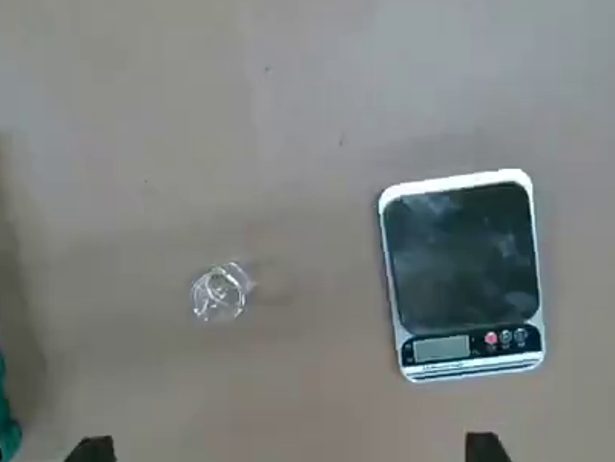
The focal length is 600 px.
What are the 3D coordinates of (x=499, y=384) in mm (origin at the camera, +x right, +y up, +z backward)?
(200, -160, -613)

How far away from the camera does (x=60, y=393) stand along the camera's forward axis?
65.5 cm

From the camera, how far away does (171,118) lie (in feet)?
1.942

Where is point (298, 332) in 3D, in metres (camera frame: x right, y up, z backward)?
(-0.009, -0.105, -0.620)

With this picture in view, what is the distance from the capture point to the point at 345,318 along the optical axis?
2.013 feet

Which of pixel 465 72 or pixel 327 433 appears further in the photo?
pixel 327 433

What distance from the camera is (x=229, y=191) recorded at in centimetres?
60.0

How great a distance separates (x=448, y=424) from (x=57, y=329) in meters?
0.429

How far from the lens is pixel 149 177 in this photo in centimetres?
60.4

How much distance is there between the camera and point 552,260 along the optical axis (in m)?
0.585

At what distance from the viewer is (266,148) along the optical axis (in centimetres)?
58.9

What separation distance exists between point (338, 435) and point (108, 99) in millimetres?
421

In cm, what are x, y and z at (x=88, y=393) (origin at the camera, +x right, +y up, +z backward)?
(-23.8, -17.7, -65.2)

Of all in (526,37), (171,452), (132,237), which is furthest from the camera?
(171,452)

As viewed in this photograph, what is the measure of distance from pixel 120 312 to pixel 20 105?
232mm

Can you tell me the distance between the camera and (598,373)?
0.602 metres

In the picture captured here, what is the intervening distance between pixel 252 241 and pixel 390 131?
6.96 inches

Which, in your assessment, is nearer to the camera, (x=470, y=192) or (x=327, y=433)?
(x=470, y=192)

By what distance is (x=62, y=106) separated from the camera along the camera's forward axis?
0.598 metres

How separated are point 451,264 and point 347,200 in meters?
0.120

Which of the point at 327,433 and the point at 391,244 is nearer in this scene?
the point at 391,244

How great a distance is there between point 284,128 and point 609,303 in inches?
14.62

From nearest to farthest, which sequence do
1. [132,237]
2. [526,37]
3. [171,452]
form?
[526,37]
[132,237]
[171,452]
